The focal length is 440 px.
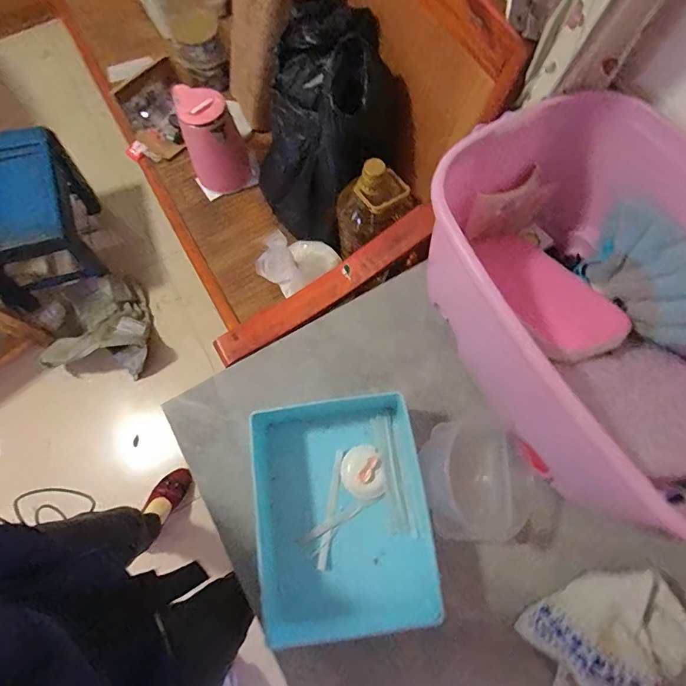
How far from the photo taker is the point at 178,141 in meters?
1.18

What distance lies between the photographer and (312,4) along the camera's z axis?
81.7 cm

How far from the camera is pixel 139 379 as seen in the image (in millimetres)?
1350

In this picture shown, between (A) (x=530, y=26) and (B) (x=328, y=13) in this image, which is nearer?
(A) (x=530, y=26)

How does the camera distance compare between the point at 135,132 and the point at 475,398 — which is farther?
the point at 135,132

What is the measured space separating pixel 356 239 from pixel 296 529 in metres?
0.58

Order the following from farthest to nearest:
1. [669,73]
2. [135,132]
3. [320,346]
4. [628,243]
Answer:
[135,132], [320,346], [628,243], [669,73]

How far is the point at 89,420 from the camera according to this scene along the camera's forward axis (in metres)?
1.32

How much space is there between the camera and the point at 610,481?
62.7cm

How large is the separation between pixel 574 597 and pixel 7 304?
1485 mm

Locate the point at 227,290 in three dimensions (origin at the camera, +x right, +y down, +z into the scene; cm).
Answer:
(-28.5, -12.9, 109.2)

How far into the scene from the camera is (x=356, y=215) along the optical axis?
0.91 metres

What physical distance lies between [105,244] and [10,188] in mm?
499

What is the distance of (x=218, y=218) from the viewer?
115.9cm

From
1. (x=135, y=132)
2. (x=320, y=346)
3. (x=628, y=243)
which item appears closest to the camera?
(x=628, y=243)

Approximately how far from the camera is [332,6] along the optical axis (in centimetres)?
82.6

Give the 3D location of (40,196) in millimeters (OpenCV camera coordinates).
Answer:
(-769, -373, 1124)

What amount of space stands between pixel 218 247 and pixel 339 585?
845 millimetres

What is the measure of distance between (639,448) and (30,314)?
4.886 feet

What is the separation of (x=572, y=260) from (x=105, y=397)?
1286 millimetres

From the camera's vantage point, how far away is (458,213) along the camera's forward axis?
0.68 m

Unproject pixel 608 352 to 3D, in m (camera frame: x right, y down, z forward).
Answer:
(0.365, 0.013, 0.607)
